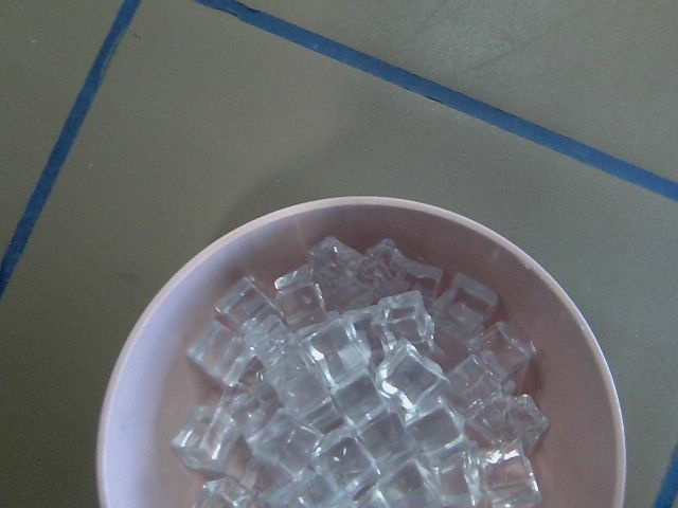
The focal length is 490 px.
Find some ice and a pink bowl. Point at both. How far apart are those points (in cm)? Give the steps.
Ice: pixel (506, 476), depth ≈ 22.9 cm
Pink bowl: pixel (156, 386), depth ≈ 22.0 cm
Difference across the image ≈ 16.7 cm
Depth difference = 22.9 - 22.0 = 0.9 cm
Distance = sqrt(difference across the image^2 + depth difference^2) = sqrt(16.7^2 + 0.9^2) = 16.7 cm
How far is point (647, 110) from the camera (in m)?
0.29
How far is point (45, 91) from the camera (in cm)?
29.6
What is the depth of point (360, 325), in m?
0.23
